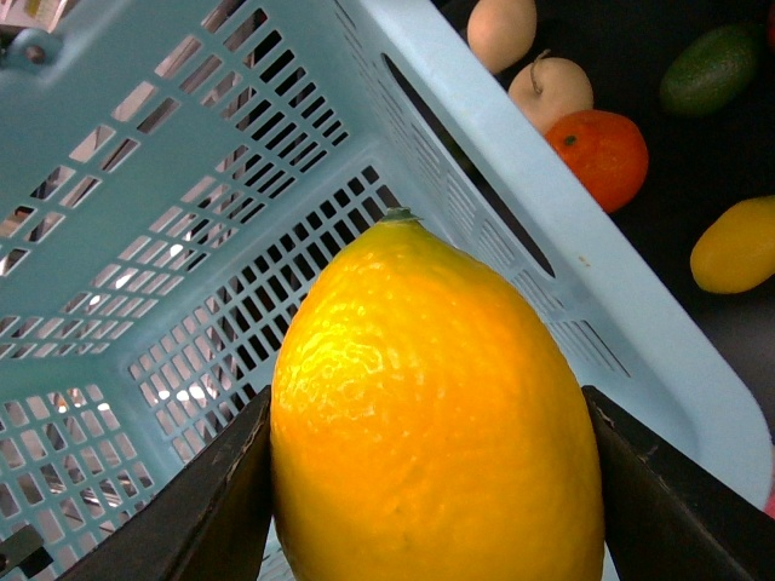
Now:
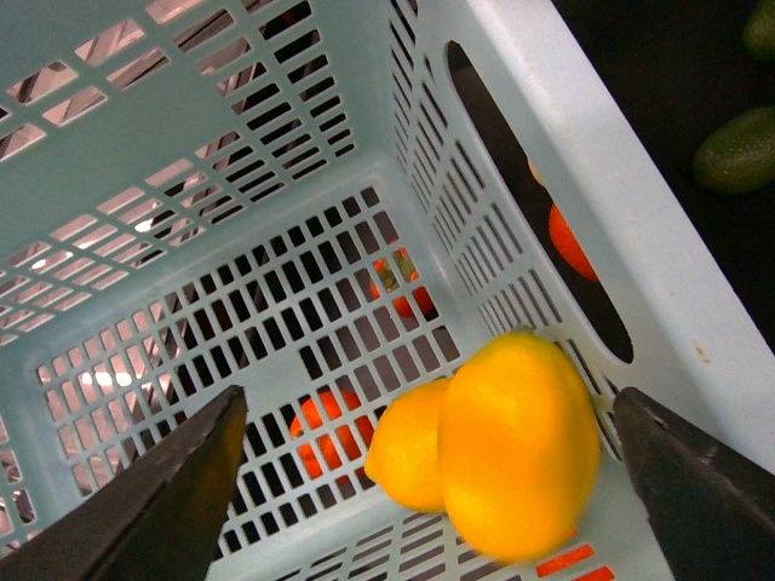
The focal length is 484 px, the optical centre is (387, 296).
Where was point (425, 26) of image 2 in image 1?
[364, 41]
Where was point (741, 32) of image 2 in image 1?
out of view
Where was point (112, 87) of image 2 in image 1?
[141, 134]
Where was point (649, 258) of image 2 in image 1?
[534, 191]
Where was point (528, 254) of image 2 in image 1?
[481, 205]
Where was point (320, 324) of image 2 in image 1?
hidden
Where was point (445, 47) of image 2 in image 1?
[381, 56]
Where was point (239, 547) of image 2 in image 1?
hidden
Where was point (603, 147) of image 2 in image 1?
[491, 118]
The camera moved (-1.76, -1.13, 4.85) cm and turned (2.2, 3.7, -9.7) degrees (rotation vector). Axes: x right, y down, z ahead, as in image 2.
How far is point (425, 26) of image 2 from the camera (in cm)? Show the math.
Match in image 1: (364, 41)
Lens distortion: small
With the camera's turn undone = (364, 41) rotated by (-2.2, -3.7, 9.7) degrees = (375, 61)
Disparity in x = 375 - 425 = -50 px
Pixels from centre = 375 - 387 = -12 px
Depth = (focal length × move right - pixels from centre × move ahead) / disparity = (484 × (-1.76) - (-12) × 4.85) / (-50) = (-851.84 - (-58.2)) / (-50) = -793.64 / (-50) = 15.9 cm
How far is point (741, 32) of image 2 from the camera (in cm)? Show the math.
Match in image 1: out of view, so can't triangulate
Depth by eye ≈ 44.2 cm
